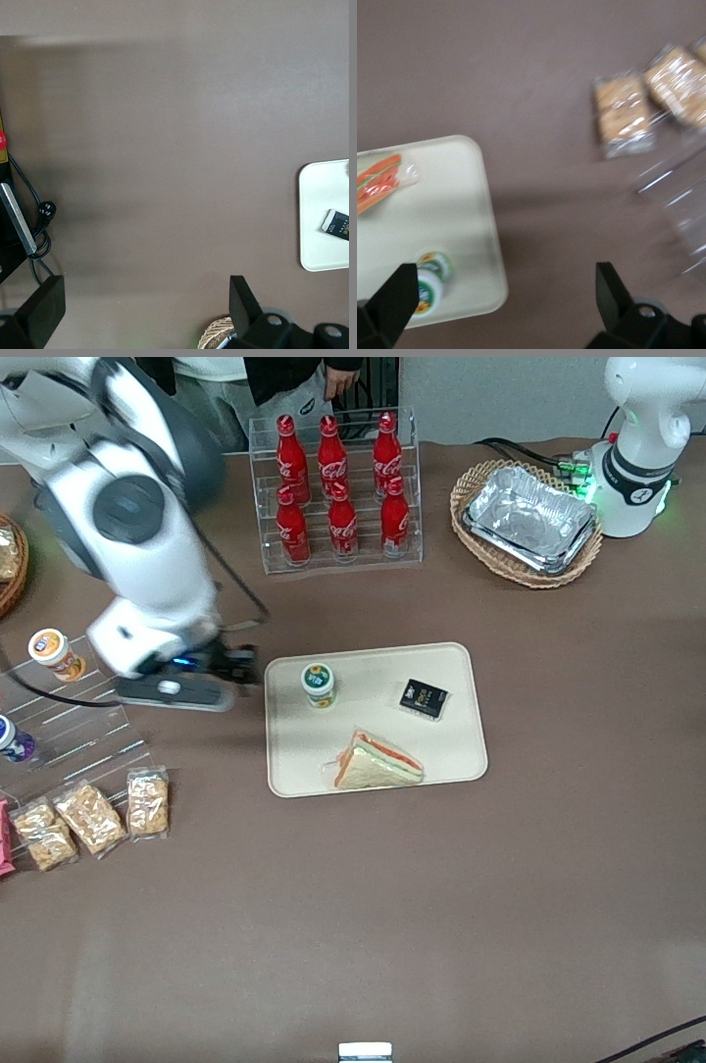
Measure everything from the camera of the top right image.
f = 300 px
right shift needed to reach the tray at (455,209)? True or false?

false

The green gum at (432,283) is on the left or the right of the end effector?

left

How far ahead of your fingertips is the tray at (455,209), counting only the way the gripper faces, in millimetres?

281

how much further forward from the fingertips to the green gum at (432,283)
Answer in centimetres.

19.1

